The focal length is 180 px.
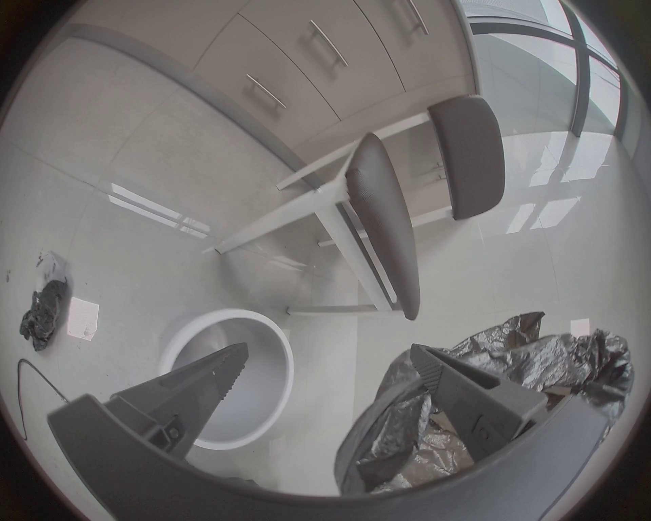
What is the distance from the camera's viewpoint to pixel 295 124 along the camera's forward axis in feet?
1.640

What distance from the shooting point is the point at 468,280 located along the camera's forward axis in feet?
2.523

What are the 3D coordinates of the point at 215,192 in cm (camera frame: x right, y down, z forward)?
(-33.2, -20.4, 45.5)

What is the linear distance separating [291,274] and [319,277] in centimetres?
18.5

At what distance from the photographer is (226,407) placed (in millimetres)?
262

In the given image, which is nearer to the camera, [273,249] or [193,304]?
[193,304]

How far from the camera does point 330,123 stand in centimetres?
49.1

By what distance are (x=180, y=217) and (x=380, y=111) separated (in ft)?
2.157

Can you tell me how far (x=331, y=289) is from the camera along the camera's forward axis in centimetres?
89.7

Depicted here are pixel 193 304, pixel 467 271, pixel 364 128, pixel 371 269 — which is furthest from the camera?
pixel 467 271

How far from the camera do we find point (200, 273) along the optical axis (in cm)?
40.1

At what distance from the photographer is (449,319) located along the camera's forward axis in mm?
773

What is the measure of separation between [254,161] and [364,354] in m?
1.154

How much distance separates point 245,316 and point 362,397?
3.459 feet

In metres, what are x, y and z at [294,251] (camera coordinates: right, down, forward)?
(-0.128, -0.036, 0.708)

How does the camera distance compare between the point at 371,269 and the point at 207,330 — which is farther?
the point at 207,330

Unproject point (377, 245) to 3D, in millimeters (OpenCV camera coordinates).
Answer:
(75, -22, 246)

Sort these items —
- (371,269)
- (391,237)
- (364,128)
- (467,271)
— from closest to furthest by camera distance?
(391,237)
(371,269)
(364,128)
(467,271)

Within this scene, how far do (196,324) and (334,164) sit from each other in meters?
0.701

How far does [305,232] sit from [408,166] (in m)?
0.531

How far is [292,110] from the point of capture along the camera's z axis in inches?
17.56

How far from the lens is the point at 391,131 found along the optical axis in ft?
1.320

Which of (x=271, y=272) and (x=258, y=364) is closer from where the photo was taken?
(x=258, y=364)
